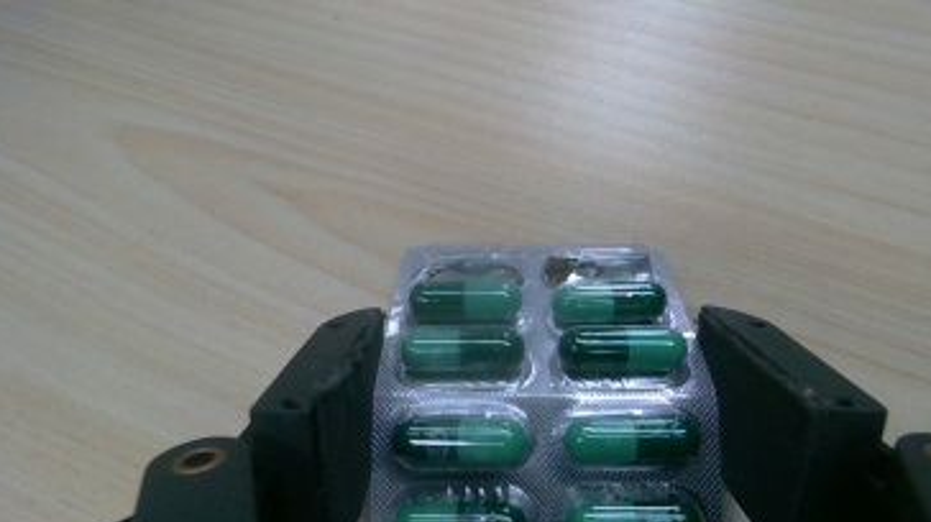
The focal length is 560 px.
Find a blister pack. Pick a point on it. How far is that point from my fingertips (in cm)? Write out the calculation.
Where the fingertips would meet: at (534, 339), depth ≈ 11.2 cm
Blister pack: at (546, 479), depth ≈ 7.8 cm
Forward = object depth − fingertip depth = 7.8 − 11.2 = -3.4 cm
Right of the fingertips ≈ -0.1 cm
Down from the fingertips ≈ 1.8 cm
Straight-line distance = √(forward² + right² + down²) = √((-3.4)² + (-0.1)² + 1.8²) = 3.8 cm
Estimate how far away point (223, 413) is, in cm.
11.3
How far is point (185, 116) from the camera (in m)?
0.152
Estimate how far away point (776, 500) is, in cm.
6.9
